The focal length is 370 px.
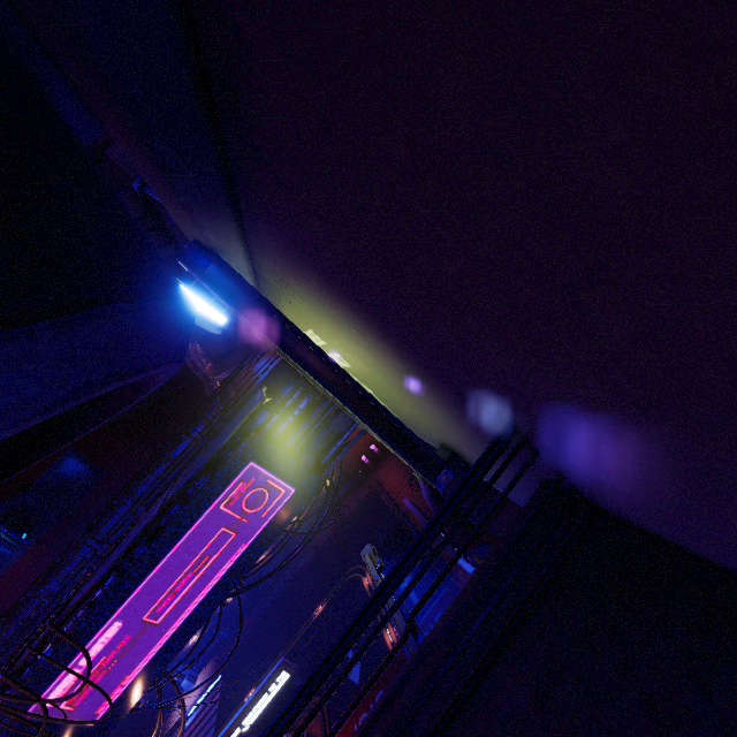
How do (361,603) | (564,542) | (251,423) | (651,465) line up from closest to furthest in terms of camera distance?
(651,465), (564,542), (251,423), (361,603)

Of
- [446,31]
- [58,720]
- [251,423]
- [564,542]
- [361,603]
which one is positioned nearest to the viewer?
[446,31]

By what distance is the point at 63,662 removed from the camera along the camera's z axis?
13.7 m

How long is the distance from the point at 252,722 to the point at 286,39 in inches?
874

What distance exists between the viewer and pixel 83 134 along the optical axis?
3074 mm

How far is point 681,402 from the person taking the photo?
1.40m

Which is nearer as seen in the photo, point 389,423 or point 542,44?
point 542,44

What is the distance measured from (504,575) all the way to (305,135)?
3.97 meters

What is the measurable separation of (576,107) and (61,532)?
186 ft

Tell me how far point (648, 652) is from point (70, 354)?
3.66m

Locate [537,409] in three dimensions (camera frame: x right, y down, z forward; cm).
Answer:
(113, 27, 247)

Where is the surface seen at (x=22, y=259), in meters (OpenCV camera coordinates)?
(-1.12, -0.35, 1.19)

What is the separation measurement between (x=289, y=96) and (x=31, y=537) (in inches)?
2126

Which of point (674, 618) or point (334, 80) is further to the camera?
point (674, 618)

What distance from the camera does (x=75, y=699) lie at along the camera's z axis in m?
14.2

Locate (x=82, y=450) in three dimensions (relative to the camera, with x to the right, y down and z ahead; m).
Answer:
(-34.56, 9.94, 44.50)

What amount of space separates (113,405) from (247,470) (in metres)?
13.4

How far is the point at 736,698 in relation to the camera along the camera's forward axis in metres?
2.03

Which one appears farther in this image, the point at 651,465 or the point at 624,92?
the point at 651,465

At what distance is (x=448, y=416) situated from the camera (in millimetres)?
4789

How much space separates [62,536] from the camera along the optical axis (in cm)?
4103

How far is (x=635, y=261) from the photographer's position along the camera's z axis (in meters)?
1.06

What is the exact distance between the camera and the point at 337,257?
9.31 ft
